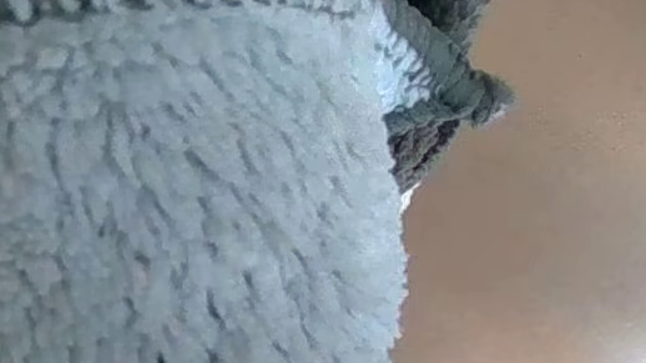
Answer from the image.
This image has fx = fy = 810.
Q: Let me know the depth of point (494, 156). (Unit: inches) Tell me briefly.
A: The estimated depth of point (494, 156) from the camera is 13.9 in.
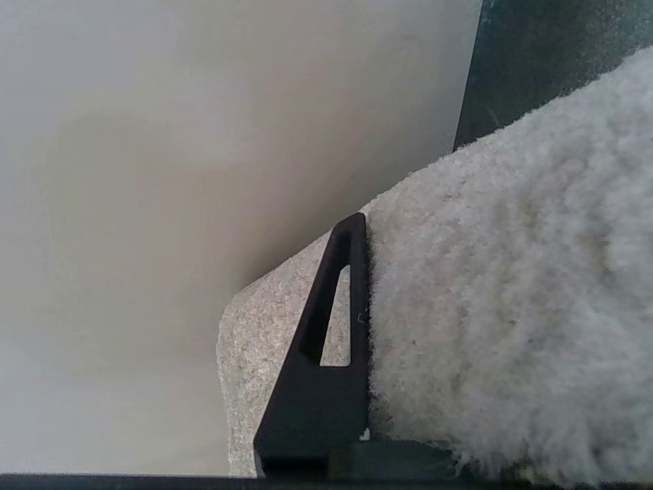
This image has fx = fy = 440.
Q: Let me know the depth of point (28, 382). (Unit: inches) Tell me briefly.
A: The estimated depth of point (28, 382) from the camera is 8.1 in.
